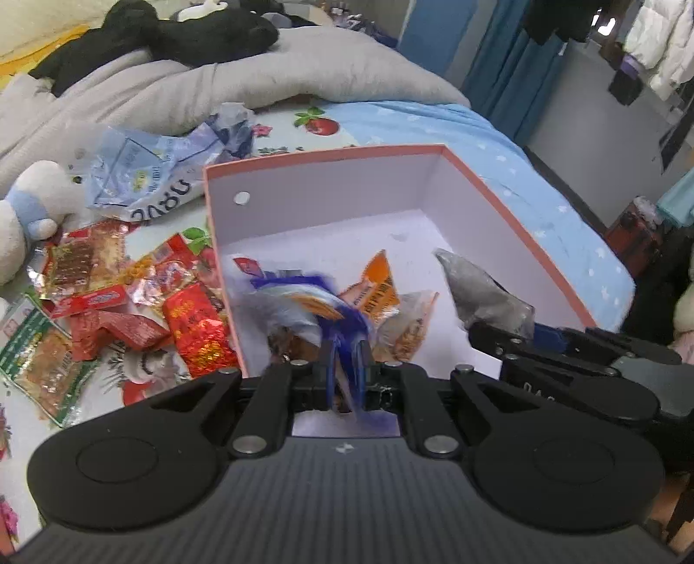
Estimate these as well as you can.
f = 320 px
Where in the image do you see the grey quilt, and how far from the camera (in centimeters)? <225, 83>, 51.6 centimeters
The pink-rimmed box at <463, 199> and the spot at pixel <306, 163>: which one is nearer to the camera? the spot at pixel <306, 163>
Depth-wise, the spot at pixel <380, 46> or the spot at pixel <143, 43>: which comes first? the spot at pixel <143, 43>
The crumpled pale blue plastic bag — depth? 39.3 centimeters
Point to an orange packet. <380, 288>
